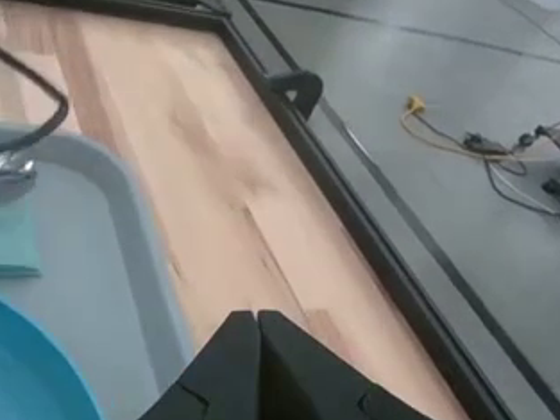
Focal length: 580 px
Q1. I want to know how far the spot at pixel [238, 90] is from the camera. A rough figure will do. Reply in plain English.
A1. 671 mm or so.

Q2. Tell me how far into the scene the spot at pixel [337, 317] sits, measured from the camera. A rough figure will do. Reply in plain English.
A2. The spot at pixel [337, 317] sits about 465 mm away.

Q3. Let me check the distance from the spot at pixel [525, 403] to the spot at pixel [337, 317]. A rough figure will do. Reply in plain English.
A3. roughly 1732 mm

Q4. What's the straight distance from the spot at pixel [346, 231] over to the spot at pixel [220, 361]? A rough figure will do. Reply in plain English.
A4. They're about 481 mm apart.

